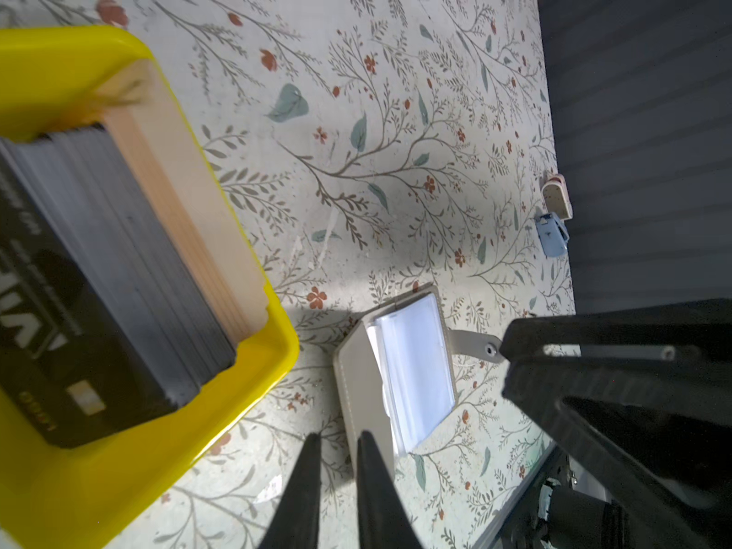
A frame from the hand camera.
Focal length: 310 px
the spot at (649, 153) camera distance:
0.542 metres
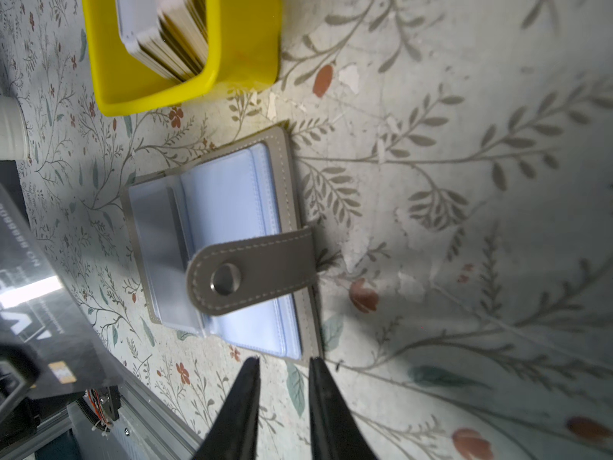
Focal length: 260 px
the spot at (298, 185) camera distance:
0.113 metres
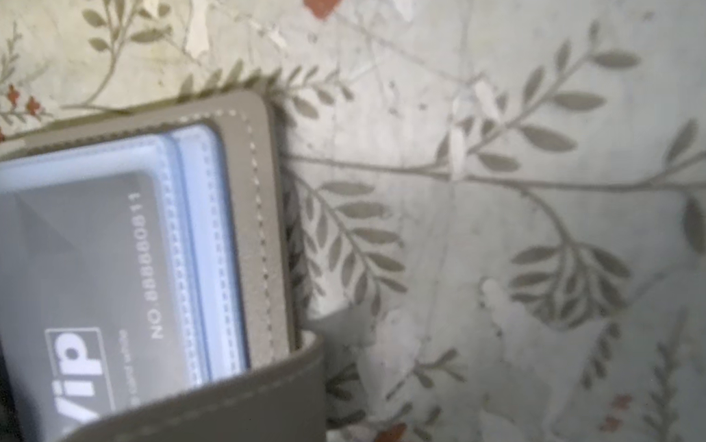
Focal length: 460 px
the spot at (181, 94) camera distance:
0.091 metres
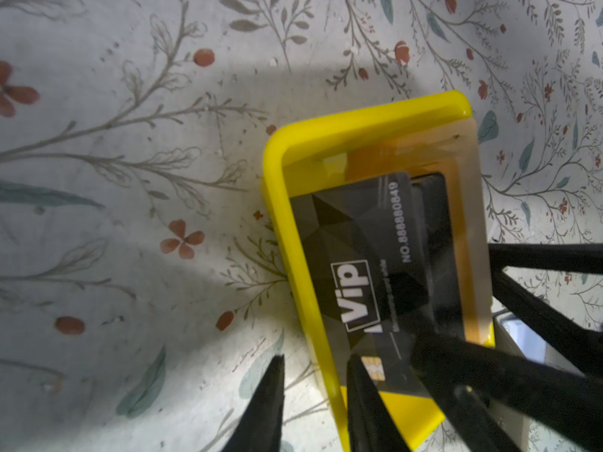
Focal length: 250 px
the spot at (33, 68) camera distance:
0.079 metres
